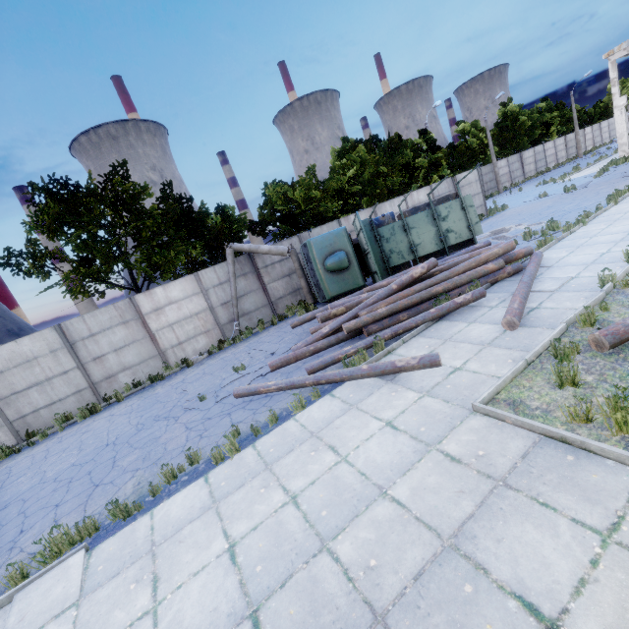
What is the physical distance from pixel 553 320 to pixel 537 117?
55532 mm

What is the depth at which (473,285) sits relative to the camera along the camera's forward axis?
9.61 meters

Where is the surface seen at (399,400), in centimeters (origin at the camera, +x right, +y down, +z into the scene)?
(163, 165, 605)

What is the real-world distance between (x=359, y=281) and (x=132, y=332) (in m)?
10.3

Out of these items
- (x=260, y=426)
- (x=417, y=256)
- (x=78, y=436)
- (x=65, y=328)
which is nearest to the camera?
(x=260, y=426)

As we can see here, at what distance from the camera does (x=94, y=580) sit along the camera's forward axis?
459cm

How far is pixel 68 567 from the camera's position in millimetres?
4910

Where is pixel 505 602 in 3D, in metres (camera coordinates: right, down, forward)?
(1.66, 2.50, 2.73)

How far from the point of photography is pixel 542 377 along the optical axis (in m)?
5.21

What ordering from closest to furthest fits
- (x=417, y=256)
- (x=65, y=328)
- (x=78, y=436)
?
(x=78, y=436) < (x=65, y=328) < (x=417, y=256)

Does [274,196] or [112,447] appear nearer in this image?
[112,447]

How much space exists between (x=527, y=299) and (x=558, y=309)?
794mm

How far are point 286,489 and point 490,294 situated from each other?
7994mm

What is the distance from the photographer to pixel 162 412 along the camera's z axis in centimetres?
998

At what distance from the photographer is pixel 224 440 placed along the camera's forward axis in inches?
275

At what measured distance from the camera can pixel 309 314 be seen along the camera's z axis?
11.6 metres

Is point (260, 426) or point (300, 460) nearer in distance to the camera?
point (300, 460)

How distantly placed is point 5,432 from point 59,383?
2396mm

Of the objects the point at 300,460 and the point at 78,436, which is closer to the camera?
the point at 300,460

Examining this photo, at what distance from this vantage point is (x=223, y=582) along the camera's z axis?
12.6ft

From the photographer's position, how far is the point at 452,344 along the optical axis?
7.36m

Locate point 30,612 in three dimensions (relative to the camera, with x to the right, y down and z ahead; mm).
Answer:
(-3958, 4164, 4391)

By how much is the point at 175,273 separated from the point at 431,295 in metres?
16.2
